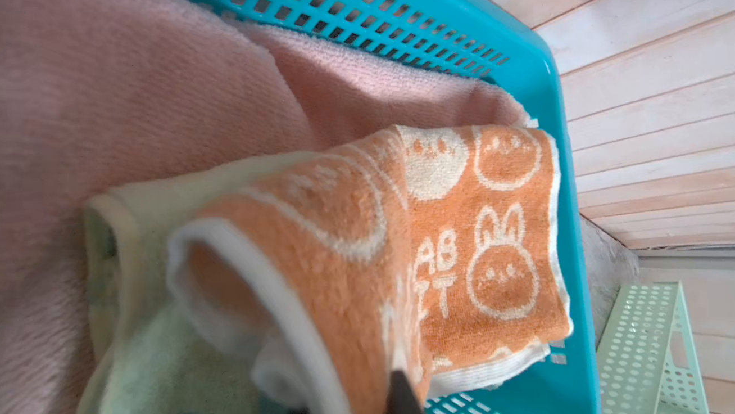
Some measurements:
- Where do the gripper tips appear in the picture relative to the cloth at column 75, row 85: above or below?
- Below.
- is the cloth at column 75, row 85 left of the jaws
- Yep.
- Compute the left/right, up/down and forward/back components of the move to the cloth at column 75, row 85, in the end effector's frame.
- Left by 7.6 cm; up by 6.2 cm; forward by 4.4 cm.
